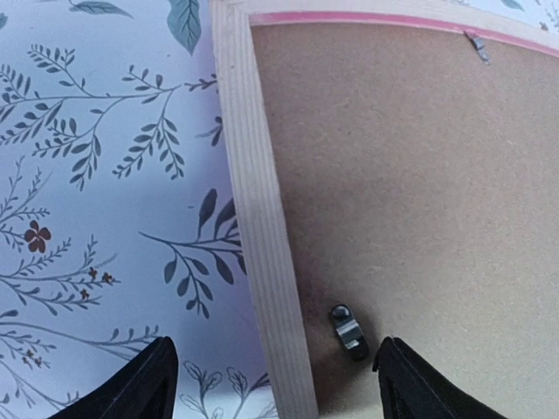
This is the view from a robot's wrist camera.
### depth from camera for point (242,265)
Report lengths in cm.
around 10.7 cm

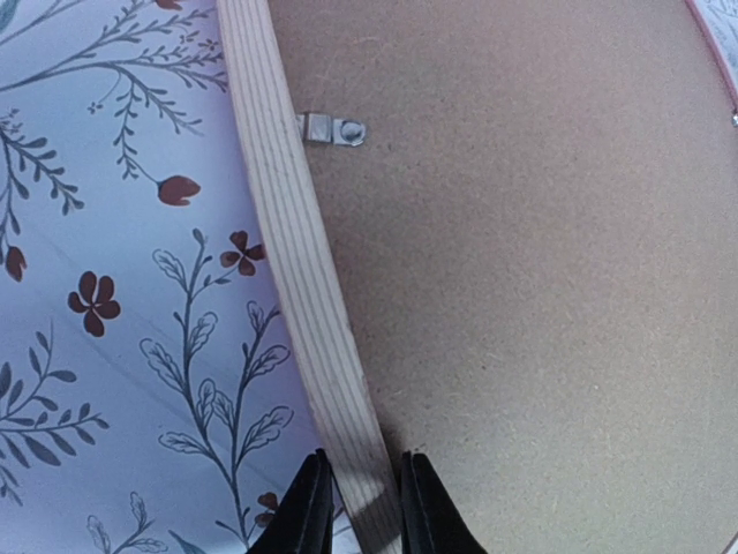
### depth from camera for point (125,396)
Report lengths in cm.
around 9.1 cm

